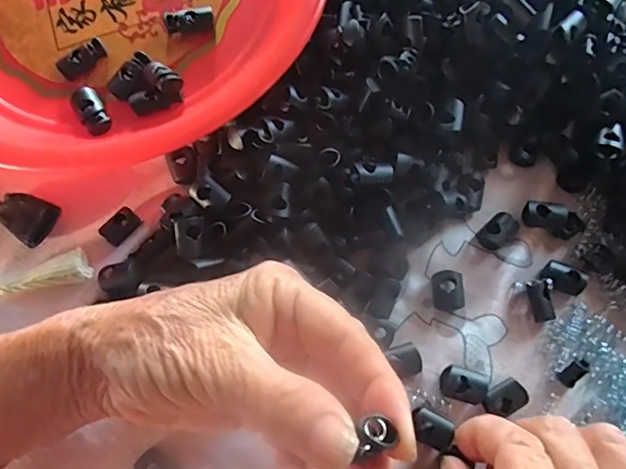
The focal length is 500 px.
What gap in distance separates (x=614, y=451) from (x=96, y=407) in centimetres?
20.5

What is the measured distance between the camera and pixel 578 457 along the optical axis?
0.19m

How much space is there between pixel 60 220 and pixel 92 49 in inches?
3.84

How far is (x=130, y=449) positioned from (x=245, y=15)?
0.24 metres

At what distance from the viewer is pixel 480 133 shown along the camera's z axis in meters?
0.28

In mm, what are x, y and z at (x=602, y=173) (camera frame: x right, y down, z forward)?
(153, -32, 264)

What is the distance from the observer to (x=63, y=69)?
28.1cm

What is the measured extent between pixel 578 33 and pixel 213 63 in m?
0.20

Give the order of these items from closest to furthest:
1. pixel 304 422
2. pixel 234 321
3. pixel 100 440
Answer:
1. pixel 304 422
2. pixel 234 321
3. pixel 100 440

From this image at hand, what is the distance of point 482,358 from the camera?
0.25 metres

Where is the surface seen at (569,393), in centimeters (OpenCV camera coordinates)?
(12.5, 7.8, 24.5)

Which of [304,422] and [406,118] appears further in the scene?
[406,118]

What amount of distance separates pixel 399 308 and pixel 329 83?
0.405 ft

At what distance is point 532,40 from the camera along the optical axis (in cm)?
26.9

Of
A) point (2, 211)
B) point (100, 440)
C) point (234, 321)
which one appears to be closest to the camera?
point (234, 321)

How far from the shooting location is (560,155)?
0.28 metres

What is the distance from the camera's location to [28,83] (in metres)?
0.29

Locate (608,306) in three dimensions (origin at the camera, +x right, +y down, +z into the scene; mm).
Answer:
(152, 37, 258)

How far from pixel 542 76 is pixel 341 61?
10.9 centimetres

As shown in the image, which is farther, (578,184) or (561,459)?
(578,184)

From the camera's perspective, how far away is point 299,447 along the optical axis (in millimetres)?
156

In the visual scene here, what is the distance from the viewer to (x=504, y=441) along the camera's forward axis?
0.644 ft

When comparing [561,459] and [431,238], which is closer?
[561,459]
